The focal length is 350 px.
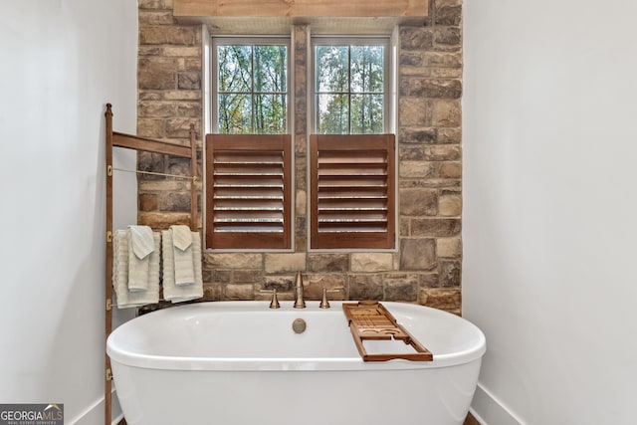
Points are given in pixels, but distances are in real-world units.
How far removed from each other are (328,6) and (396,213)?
1393 mm

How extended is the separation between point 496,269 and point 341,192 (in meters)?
1.01

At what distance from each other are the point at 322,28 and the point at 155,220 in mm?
1703

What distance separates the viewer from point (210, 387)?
1369mm

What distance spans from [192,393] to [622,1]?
6.80 feet

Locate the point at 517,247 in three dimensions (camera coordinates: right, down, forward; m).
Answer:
(0.99, 0.17, 1.77)

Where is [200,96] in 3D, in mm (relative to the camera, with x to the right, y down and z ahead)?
(-774, -764, 2326)

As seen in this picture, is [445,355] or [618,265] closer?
[618,265]

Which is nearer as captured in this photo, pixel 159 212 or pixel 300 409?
pixel 300 409

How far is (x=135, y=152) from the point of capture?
228cm

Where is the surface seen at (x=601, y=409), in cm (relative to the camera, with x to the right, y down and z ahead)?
(101, 70, 126)

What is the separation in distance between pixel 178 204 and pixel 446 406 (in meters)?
1.88

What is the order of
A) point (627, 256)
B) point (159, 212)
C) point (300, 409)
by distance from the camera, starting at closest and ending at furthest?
point (627, 256) < point (300, 409) < point (159, 212)

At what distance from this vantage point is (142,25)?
232 centimetres

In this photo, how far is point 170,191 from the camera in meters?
2.32

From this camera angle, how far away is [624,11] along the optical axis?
1.18m

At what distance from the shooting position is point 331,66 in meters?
2.51

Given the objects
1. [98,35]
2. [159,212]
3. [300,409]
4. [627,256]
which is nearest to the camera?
[627,256]

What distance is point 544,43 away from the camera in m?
1.58

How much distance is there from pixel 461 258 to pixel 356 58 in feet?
5.12

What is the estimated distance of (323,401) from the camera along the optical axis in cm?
138

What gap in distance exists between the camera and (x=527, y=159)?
1.69 m

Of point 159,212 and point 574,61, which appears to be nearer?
point 574,61
